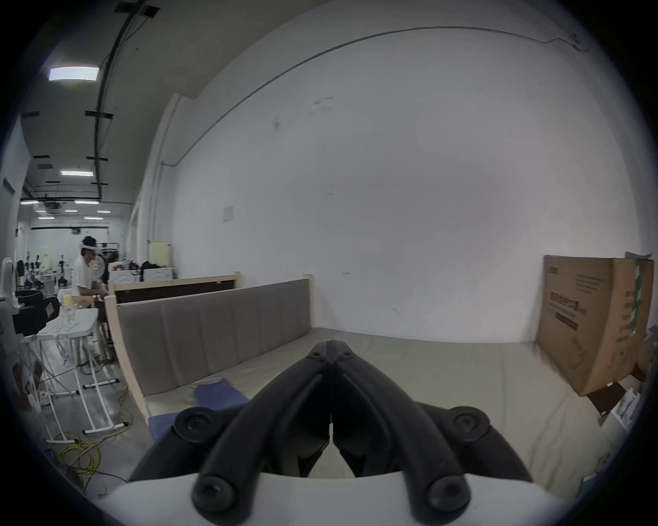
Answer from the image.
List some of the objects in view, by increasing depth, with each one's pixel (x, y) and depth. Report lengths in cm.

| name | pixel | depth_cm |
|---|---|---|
| blue cloth | [220, 395] | 53.3 |
| gray upholstered headboard | [172, 343] | 53.6 |

